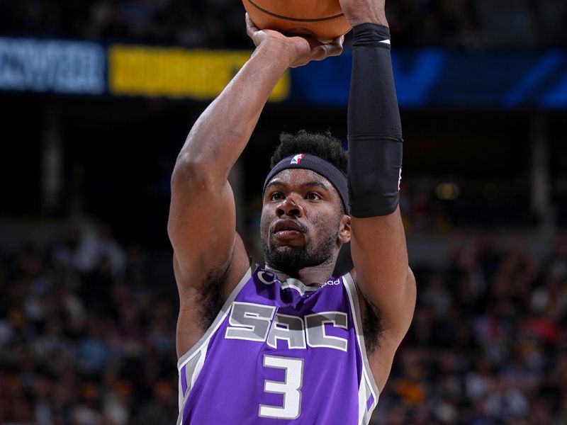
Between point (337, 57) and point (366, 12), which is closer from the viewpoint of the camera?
point (366, 12)

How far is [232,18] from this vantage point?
3009cm

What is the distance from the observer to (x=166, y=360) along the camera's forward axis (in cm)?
2159

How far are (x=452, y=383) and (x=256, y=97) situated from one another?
17.6 metres

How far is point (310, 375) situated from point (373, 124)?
2.51ft

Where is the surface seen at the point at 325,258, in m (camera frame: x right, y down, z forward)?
(0.14, 0.15, 6.18)

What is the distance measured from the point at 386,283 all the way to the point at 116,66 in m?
22.6

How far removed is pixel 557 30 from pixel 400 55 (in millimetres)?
4060

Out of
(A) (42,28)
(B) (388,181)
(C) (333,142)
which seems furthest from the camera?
(A) (42,28)

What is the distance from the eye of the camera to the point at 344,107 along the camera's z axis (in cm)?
3045

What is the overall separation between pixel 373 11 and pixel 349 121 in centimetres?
35

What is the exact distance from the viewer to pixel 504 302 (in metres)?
26.0

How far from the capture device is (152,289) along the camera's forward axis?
25.7 metres

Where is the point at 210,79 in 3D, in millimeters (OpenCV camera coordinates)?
(-1125, -2038, 28437)

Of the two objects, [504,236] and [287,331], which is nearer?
[287,331]

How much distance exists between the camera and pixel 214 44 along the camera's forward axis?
1126 inches

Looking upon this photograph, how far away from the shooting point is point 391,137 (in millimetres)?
5379

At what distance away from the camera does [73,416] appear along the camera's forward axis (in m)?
19.2

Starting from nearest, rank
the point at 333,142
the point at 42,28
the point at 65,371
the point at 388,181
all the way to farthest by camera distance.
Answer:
the point at 388,181 < the point at 333,142 < the point at 65,371 < the point at 42,28

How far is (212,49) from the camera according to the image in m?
28.4

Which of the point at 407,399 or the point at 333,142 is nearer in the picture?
the point at 333,142

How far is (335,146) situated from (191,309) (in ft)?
3.68

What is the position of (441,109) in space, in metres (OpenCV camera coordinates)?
(2.71, -1.77, 31.87)
